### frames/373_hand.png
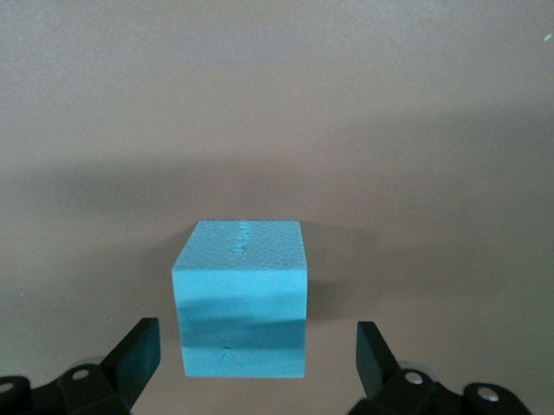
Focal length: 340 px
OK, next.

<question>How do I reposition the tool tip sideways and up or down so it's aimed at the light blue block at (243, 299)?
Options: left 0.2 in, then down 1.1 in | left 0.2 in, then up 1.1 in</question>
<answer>left 0.2 in, then up 1.1 in</answer>
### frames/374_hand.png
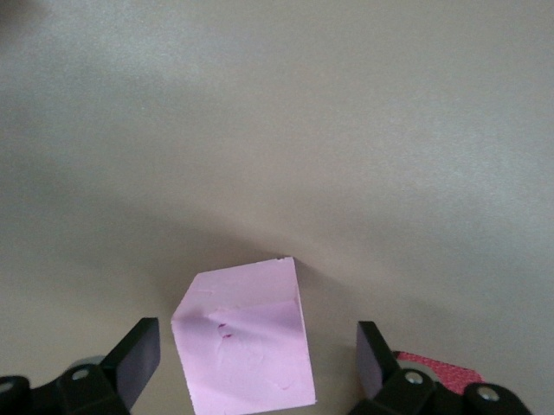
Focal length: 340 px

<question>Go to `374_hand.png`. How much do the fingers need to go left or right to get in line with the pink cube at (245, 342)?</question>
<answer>Left 0.2 in</answer>
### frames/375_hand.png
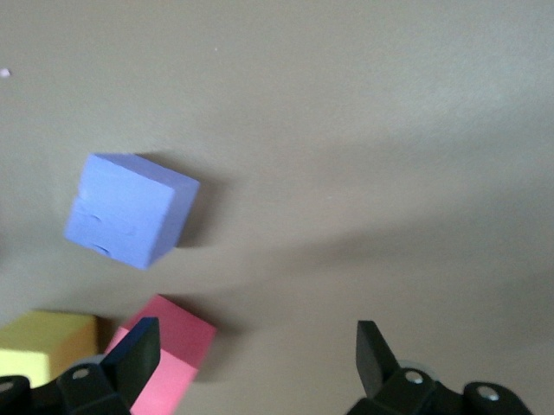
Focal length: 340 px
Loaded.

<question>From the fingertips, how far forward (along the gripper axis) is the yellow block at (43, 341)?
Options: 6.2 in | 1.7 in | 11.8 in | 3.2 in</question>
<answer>3.2 in</answer>
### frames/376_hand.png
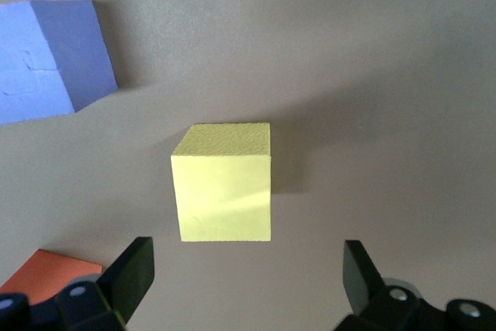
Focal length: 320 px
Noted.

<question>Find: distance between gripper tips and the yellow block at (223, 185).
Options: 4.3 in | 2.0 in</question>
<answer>2.0 in</answer>
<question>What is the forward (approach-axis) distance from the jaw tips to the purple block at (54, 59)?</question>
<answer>0.7 in</answer>
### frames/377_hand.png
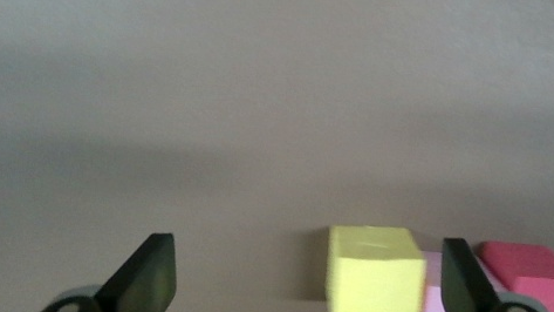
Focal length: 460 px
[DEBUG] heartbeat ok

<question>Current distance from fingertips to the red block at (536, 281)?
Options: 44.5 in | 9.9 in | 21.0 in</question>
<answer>9.9 in</answer>
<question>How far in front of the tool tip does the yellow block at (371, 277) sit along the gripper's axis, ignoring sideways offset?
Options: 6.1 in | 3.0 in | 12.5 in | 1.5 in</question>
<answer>6.1 in</answer>
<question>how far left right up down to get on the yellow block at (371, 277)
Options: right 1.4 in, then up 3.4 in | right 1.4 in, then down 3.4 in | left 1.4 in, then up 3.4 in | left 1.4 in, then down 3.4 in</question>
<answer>right 1.4 in, then down 3.4 in</answer>
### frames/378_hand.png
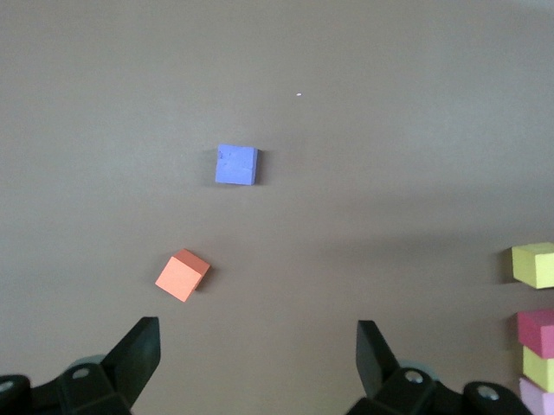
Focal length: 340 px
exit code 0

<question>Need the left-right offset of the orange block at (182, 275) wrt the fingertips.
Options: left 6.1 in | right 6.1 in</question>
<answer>left 6.1 in</answer>
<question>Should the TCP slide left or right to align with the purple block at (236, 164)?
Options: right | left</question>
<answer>left</answer>
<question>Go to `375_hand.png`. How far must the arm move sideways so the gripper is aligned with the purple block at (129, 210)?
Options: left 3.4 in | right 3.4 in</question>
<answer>left 3.4 in</answer>
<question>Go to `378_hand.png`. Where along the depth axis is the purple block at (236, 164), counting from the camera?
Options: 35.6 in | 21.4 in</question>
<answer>21.4 in</answer>
